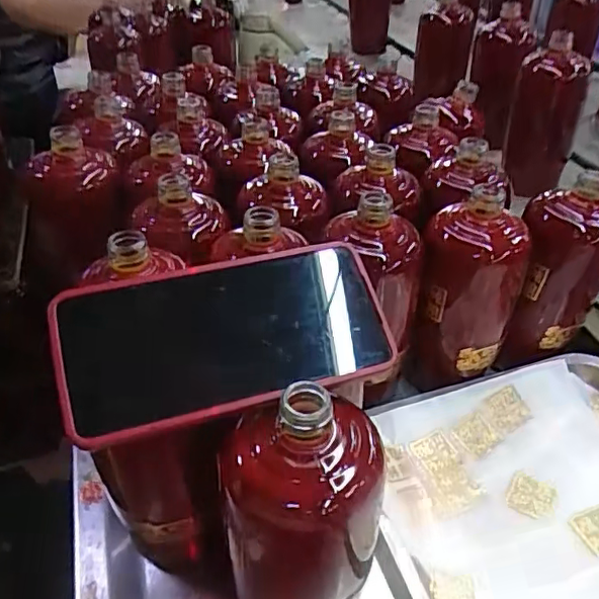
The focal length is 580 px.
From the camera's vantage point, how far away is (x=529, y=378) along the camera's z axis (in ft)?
1.691

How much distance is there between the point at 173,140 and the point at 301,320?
0.277 metres

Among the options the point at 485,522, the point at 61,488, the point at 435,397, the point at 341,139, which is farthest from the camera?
the point at 61,488

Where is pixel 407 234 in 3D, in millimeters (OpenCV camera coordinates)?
(82, -49, 442)

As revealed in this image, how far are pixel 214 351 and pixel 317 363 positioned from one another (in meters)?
0.055

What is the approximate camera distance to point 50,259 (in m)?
1.003

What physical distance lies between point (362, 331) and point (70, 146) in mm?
345

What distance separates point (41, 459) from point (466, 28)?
1143 millimetres

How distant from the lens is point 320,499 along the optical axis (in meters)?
0.270

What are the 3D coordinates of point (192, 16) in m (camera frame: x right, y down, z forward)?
(-0.202, -0.534, 1.102)

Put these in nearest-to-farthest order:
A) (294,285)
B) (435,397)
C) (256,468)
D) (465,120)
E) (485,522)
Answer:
(256,468), (294,285), (485,522), (435,397), (465,120)

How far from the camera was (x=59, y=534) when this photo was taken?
1.191 m

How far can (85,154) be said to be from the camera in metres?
0.522

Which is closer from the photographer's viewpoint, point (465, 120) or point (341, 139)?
point (341, 139)

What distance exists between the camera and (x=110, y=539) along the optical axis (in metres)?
0.433

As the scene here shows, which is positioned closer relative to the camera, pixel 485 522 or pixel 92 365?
pixel 92 365

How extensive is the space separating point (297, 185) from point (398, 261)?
0.374 ft

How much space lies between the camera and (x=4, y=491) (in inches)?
46.19

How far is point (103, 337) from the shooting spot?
0.310 meters

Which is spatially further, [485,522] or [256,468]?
[485,522]

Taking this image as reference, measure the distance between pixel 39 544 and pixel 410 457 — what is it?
39.83 inches

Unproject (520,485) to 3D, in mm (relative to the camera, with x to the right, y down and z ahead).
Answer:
(171, 143, 451)

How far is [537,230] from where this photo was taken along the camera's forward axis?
499mm
